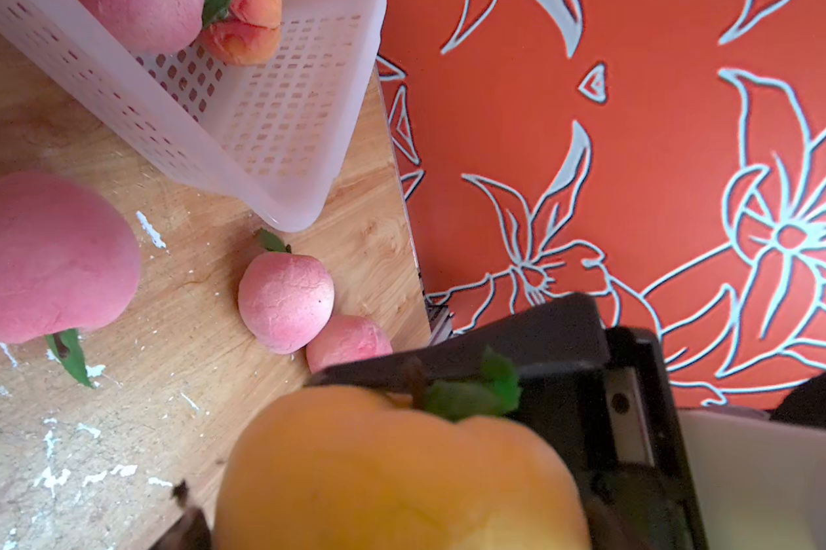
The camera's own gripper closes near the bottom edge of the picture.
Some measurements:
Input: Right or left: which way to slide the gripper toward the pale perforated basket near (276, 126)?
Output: left
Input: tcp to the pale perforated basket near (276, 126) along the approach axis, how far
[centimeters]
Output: 27.3 cm
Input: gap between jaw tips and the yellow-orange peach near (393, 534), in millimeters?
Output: 30 mm
